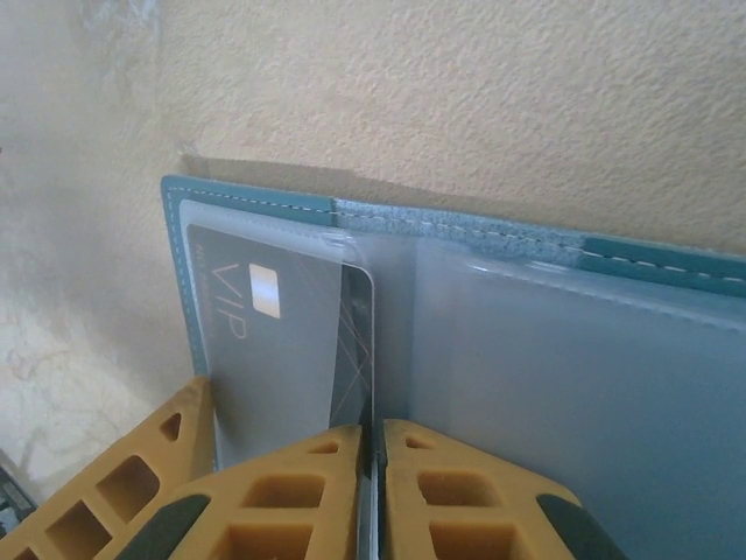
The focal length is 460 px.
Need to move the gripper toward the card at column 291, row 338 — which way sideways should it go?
left
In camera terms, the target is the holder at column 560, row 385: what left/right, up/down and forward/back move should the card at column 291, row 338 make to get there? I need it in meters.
right: 0.046 metres; down: 0.003 metres; back: 0.030 metres
